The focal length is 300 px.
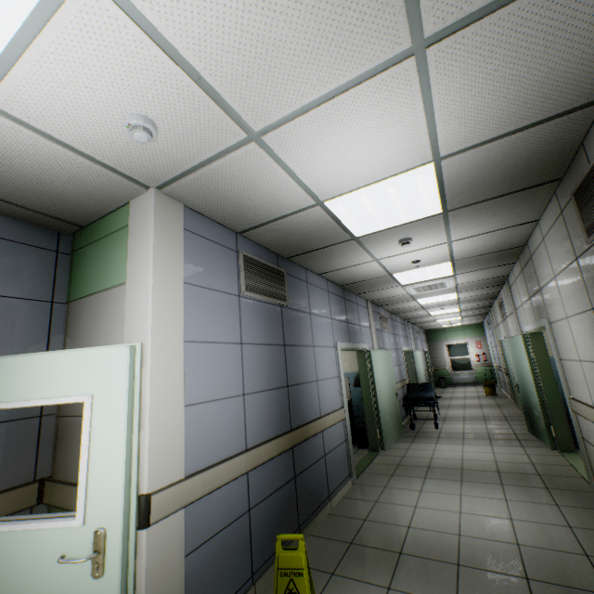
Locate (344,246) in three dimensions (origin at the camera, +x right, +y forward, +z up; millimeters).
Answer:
(619, 3844, 655)

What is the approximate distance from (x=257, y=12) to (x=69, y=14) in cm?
76

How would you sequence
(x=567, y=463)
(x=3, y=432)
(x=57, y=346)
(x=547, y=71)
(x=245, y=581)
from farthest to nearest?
1. (x=567, y=463)
2. (x=57, y=346)
3. (x=245, y=581)
4. (x=3, y=432)
5. (x=547, y=71)

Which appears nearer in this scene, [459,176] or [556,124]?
[556,124]

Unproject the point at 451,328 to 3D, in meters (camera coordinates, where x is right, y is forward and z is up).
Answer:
(8.92, 17.14, -1.79)

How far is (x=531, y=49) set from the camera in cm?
151

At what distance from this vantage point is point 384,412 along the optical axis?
21.2 ft

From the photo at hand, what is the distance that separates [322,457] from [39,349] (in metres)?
3.36

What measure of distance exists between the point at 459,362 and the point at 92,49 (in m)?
19.1

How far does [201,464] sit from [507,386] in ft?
39.6

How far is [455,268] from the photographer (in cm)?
532

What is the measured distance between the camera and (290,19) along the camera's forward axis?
1287mm

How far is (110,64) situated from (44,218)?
72.7 inches

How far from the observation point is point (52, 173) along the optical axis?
2.07 m

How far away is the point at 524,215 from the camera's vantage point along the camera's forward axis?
3.43m

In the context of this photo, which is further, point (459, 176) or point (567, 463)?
point (567, 463)

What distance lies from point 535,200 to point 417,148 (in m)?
1.84

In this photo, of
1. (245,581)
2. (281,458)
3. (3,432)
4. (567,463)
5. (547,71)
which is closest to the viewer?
(547,71)

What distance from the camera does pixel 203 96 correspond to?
5.25ft

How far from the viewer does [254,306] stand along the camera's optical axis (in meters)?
3.27

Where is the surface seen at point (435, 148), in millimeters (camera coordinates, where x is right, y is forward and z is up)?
(1022, 2188, 1097)

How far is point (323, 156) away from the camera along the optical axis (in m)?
2.15

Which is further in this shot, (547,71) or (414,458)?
(414,458)
